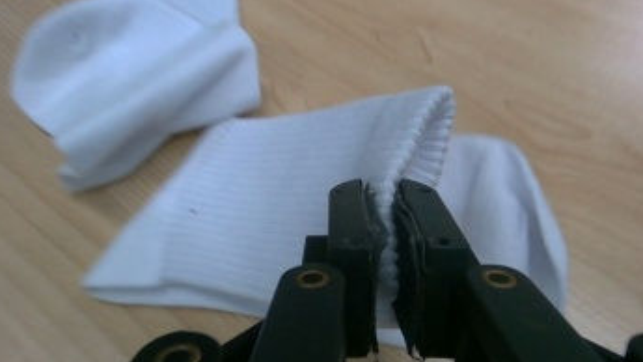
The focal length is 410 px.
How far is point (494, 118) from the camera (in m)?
0.172
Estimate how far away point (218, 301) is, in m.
0.138
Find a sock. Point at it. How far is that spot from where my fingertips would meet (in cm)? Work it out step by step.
Where the fingertips would meet: pixel (376, 213), depth ≈ 11.2 cm
Sock: pixel (135, 69), depth ≈ 19.2 cm
Ahead = object depth - fingertip depth = 19.2 - 11.2 = 8.0 cm
Right of the fingertips ≈ -10.9 cm
Down from the fingertips ≈ -6.4 cm
Straight-line distance = sqrt(ahead^2 + right^2 + down^2) = sqrt(8.0^2 + (-10.9)^2 + (-6.4)^2) = 15.0 cm
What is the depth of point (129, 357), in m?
0.148
